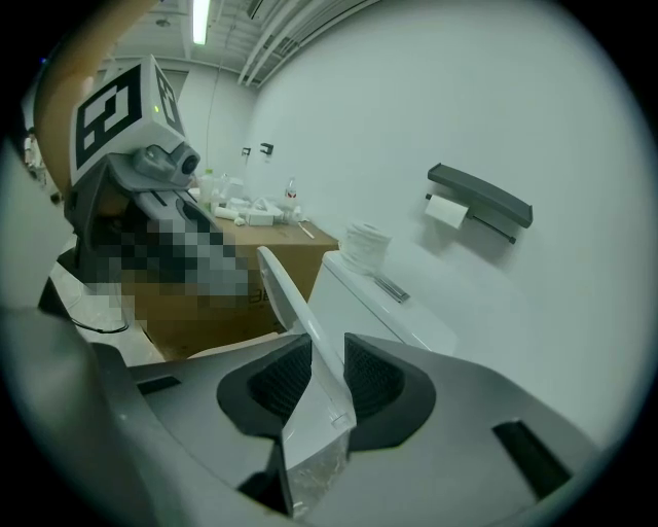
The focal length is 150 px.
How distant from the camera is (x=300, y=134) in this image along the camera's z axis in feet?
3.018

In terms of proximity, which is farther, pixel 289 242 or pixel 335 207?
pixel 335 207

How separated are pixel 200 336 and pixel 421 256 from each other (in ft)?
2.887

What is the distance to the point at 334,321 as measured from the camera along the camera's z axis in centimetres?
36.5

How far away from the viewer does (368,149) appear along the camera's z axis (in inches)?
22.15

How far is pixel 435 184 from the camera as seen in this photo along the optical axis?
1.330 ft

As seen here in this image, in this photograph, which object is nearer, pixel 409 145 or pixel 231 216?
pixel 409 145

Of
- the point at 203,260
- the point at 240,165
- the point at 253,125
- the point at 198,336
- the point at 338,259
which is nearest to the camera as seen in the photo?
the point at 203,260

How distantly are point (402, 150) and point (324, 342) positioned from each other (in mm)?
635

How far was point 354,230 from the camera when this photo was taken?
0.331 metres

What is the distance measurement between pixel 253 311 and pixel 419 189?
0.779 metres

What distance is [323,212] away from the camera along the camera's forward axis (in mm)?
800

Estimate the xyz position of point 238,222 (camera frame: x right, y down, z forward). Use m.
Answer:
(-0.364, -0.148, 0.553)

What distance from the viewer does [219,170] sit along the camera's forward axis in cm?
226.7

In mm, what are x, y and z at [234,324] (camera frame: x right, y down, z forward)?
(-401, 271, 567)

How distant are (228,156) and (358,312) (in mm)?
3366

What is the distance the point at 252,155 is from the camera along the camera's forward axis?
175.9 centimetres
